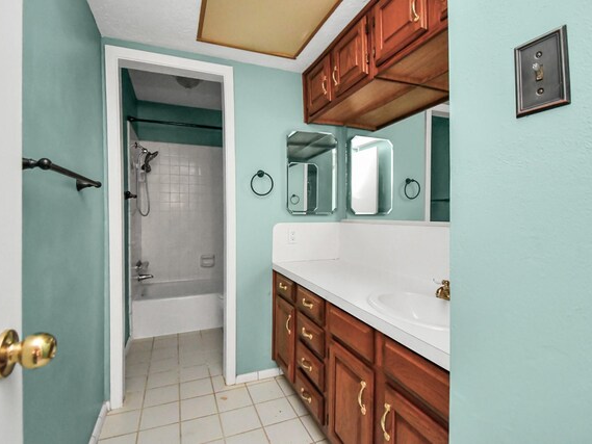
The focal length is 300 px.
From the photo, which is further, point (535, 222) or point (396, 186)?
point (396, 186)

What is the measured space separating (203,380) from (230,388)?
230 mm

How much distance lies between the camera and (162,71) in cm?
196

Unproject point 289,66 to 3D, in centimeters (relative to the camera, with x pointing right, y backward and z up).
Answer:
(-4, -211, 110)

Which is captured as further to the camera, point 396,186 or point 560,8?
point 396,186

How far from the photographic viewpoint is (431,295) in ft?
4.47

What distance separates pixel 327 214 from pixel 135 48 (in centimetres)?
165

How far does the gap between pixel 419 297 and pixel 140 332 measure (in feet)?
8.44

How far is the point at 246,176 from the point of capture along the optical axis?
206 cm

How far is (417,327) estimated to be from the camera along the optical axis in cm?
92

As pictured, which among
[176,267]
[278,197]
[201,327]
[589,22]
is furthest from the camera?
[176,267]

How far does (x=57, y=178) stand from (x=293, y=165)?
142cm

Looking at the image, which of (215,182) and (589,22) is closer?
(589,22)

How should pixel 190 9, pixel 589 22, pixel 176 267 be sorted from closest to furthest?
1. pixel 589 22
2. pixel 190 9
3. pixel 176 267

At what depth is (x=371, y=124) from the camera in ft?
6.90

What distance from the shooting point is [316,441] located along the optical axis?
1557mm

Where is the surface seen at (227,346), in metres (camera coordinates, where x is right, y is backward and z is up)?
(-0.47, -2.05, -0.86)

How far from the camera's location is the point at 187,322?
2.95 metres

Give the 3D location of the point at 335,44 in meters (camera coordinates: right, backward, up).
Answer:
(0.23, -1.77, 1.05)

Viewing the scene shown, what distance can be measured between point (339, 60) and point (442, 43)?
0.69 meters

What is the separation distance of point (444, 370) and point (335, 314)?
0.58 meters

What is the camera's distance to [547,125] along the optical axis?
463 millimetres

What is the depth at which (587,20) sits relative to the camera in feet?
1.36
